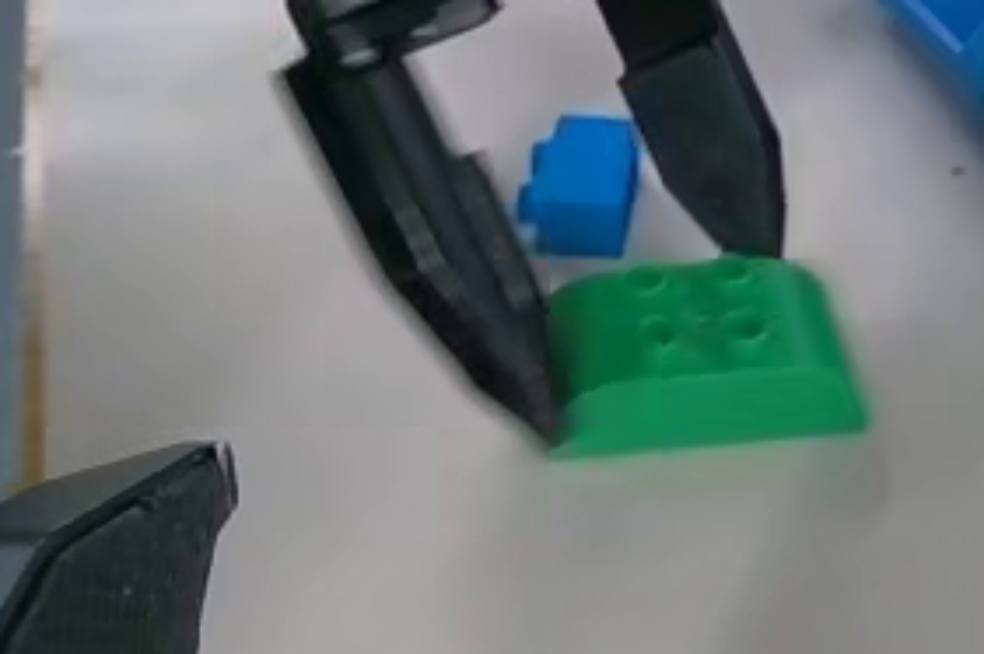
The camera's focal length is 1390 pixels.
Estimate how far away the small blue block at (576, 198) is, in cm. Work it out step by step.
Real span ≈ 3.2 cm
Edges: (576, 113), (576, 257)
Span in the image = 257 − 113 = 144 px
Distance from the camera = focal length × real span ÷ span in the image = 1390 × 3.2 ÷ 144 = 30.9 cm
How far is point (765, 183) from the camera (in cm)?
27.6
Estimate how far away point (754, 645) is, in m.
0.22
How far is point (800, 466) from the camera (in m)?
0.25
